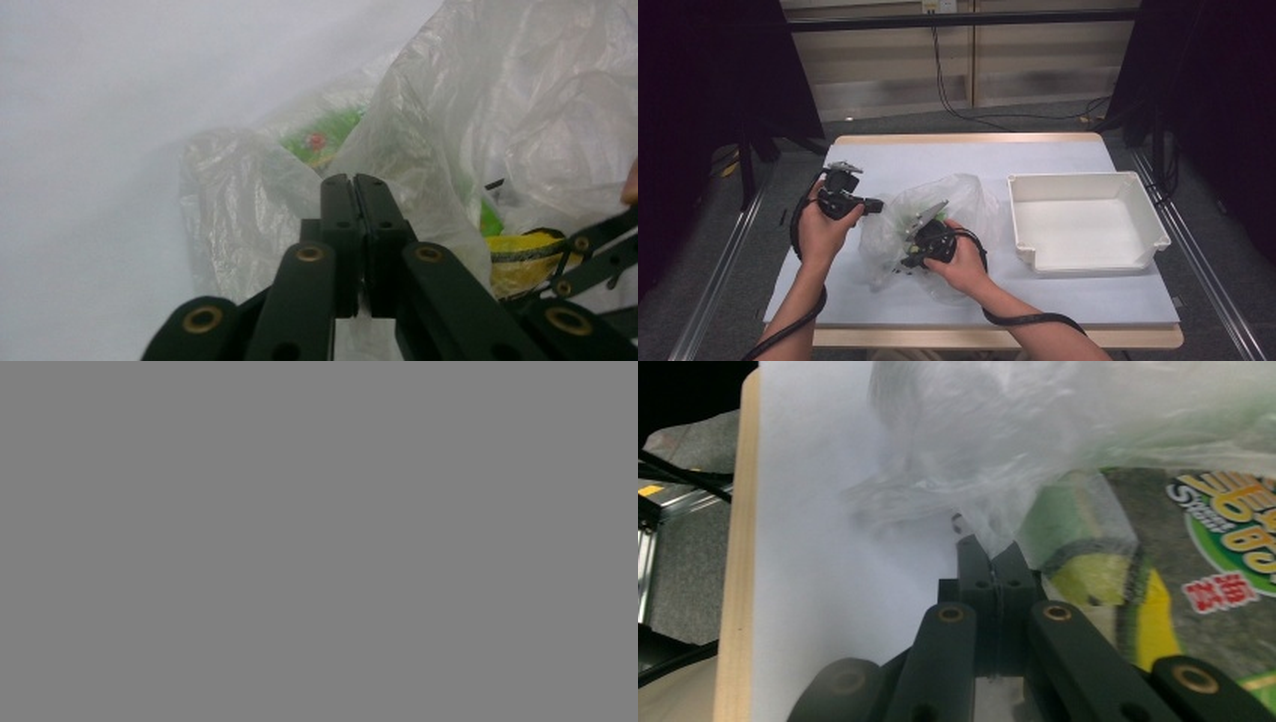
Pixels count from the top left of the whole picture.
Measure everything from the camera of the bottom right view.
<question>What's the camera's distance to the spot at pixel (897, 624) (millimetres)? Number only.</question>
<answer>141</answer>
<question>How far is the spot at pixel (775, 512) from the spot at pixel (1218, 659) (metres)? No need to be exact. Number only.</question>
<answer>0.21</answer>
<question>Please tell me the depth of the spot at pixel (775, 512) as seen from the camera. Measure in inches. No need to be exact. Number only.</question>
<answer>7</answer>
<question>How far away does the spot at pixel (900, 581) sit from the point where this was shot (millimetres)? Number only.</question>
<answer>150</answer>
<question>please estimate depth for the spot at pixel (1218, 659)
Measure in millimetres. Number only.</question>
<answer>95</answer>
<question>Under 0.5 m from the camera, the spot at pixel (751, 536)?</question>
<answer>Yes.</answer>
